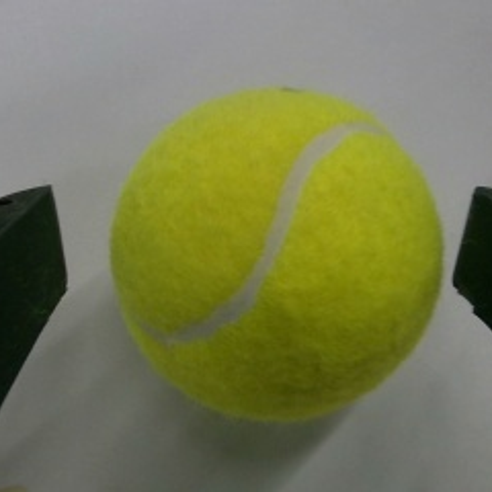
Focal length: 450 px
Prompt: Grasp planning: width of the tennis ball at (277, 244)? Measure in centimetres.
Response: approx. 5.6 cm

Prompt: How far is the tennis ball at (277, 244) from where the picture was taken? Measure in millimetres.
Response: approx. 63 mm

